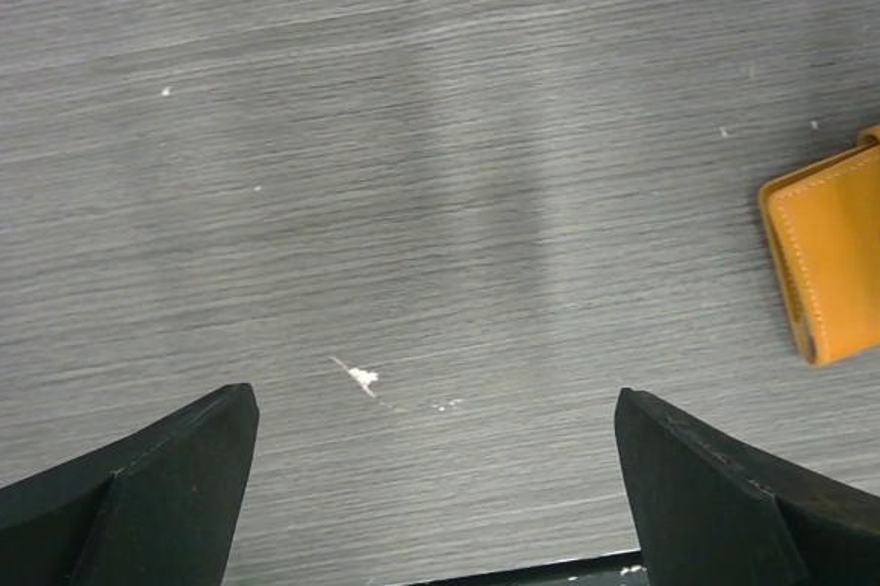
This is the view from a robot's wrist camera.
Q1. Where is the wallet @ column 858, row 294 left-right relative to the gripper fingers, and how far in cm?
A1. right: 15.7 cm

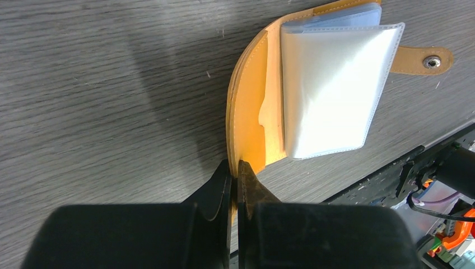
Q2. Where is the wallet @ column 254, row 106 left-right relative to the gripper fingers, and how far in cm?
A2. right: 1.3 cm

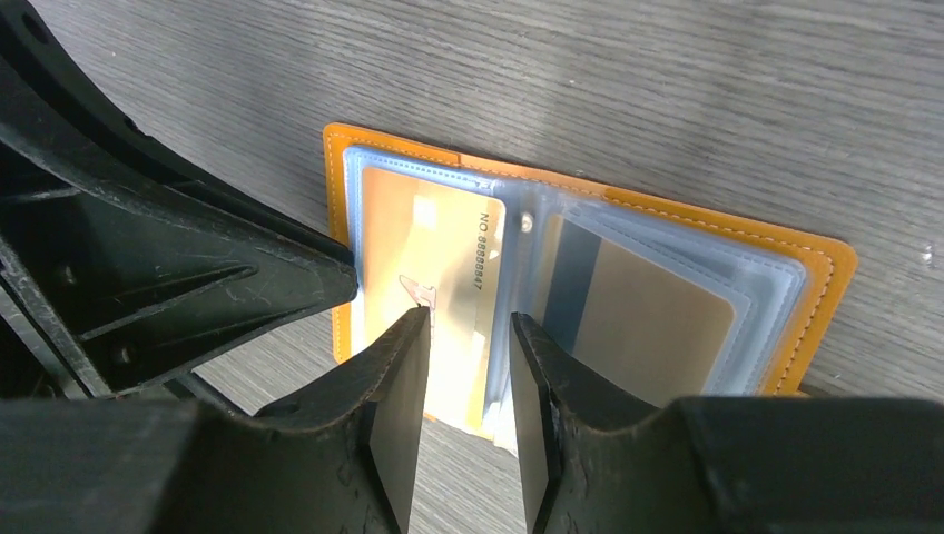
Q3. Where is the card holder @ column 736, row 267 left-right relative to the gripper fingers, and how far in cm?
A3. right: 6.8 cm

